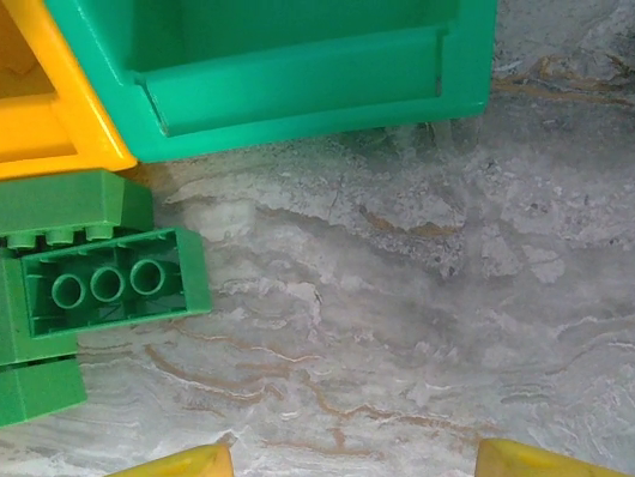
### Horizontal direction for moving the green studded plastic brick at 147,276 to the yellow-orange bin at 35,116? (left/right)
Left

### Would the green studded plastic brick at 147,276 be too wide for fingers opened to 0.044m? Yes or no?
No

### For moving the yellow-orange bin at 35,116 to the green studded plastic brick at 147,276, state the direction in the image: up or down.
Down

